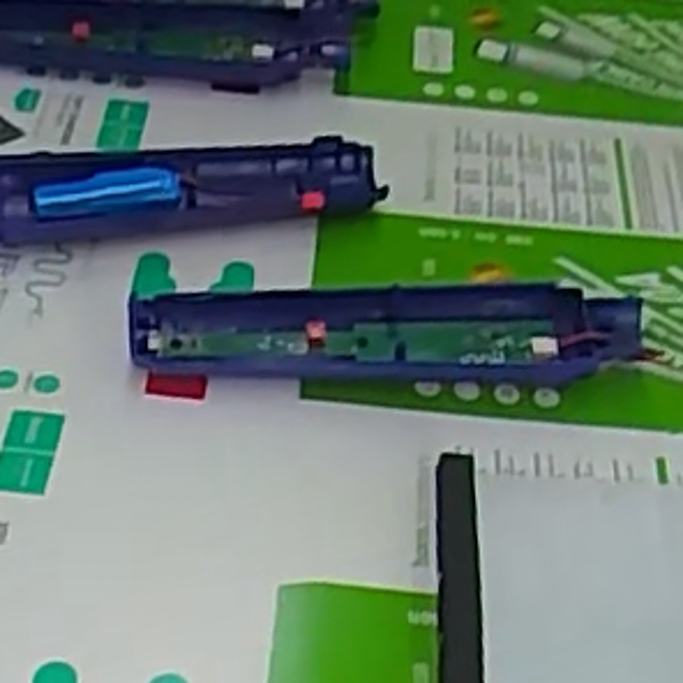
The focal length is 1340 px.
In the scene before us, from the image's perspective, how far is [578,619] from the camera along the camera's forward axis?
388 millimetres

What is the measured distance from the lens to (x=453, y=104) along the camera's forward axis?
0.594 metres

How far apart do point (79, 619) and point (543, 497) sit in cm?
15.1

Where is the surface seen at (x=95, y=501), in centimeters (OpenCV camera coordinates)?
(-7.5, 4.9, 40.3)

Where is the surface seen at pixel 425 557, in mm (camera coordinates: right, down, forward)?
(25, 65, 401)

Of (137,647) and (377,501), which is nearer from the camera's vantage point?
(137,647)

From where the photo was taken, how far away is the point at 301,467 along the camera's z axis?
420mm

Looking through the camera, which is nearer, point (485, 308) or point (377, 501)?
point (377, 501)

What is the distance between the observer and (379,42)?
60.3 centimetres

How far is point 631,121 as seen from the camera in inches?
23.48

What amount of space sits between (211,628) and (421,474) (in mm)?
87

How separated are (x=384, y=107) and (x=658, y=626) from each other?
0.278 m

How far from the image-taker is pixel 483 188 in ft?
1.793

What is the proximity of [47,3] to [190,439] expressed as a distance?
0.244 meters

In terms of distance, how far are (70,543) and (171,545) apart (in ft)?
0.098

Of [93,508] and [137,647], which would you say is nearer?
[137,647]

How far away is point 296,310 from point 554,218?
135mm

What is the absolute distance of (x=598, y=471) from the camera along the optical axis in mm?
435

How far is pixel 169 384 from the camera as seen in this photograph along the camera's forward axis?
0.441 metres

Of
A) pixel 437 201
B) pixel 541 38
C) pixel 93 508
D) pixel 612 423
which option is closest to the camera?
pixel 93 508

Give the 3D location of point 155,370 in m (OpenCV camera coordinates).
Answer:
(-0.061, 0.010, 0.441)

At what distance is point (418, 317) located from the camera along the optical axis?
18.25 inches

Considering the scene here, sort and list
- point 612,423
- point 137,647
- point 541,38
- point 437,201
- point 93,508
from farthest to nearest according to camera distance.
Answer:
point 541,38
point 437,201
point 612,423
point 93,508
point 137,647
